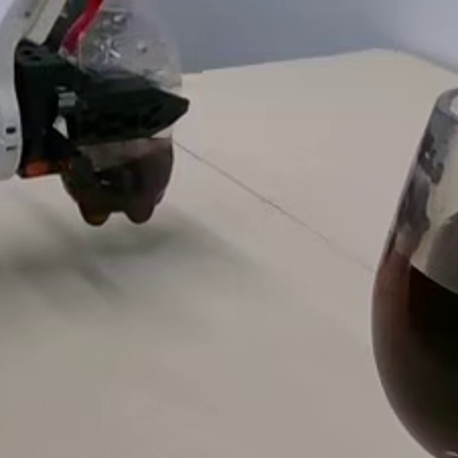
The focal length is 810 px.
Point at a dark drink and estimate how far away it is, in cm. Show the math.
Location: (118, 179)
Edges: (63, 184), (169, 179)
Apparent span = sqrt((169 - 63)**2 + (184 - 179)**2) = 106 px
True span ~ 6.0 cm
Depth = focal length * true span / apparent span = 810 * 6.0 / 106 = 45.8 cm
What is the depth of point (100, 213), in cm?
46.2
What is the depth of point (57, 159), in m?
0.429
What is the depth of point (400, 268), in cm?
20.6
